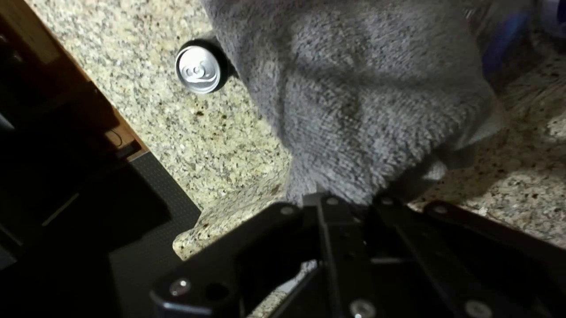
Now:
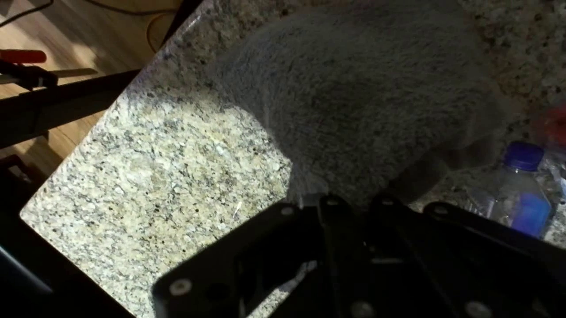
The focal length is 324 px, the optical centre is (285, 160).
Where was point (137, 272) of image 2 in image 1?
[125, 59]
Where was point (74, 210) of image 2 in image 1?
out of view
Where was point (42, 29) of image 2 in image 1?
out of view
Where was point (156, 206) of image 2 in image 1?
out of view
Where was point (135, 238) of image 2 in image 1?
[128, 17]
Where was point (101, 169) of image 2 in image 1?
out of view
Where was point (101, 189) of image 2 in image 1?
out of view
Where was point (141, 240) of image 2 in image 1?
[135, 19]
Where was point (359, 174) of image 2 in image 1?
moved
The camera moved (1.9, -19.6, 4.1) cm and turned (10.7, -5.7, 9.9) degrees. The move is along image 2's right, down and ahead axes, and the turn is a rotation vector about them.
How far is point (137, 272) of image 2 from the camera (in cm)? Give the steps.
Same point in image 1: (125, 59)
Lens distortion: small
Without the rotation = (125, 59) rotated by (-10.7, 5.7, -9.9) degrees = (159, 149)
Disparity in y = 149 - 272 = -123 px
Pixels from centre = 149 - 160 = -11 px
Depth = (focal length * move down - pixels from centre * move ahead) / disparity = (324 * (-19.6) - (-11) * 4.1) / (-123) = (-6350.4 - (-45.1)) / (-123) = -6305.3 / (-123) = 51.3 cm
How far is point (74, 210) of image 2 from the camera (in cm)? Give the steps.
Same point in image 1: out of view, so can't triangulate
Depth ≈ 48.1 cm
